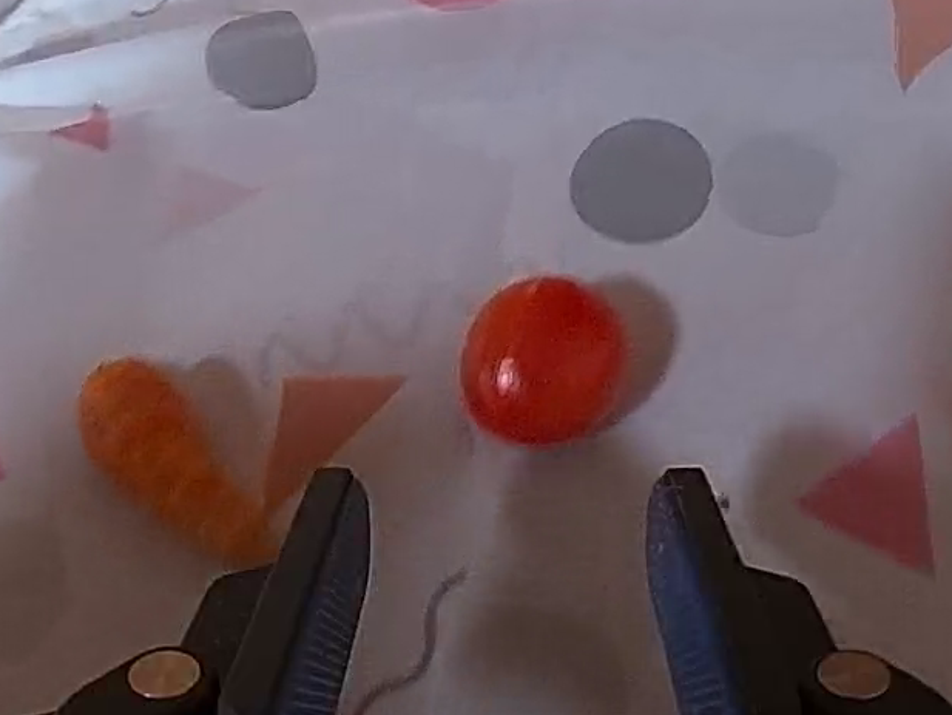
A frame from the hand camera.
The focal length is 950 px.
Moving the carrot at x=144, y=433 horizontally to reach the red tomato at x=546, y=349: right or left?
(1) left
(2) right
2
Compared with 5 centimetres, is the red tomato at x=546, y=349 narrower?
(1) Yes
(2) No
1
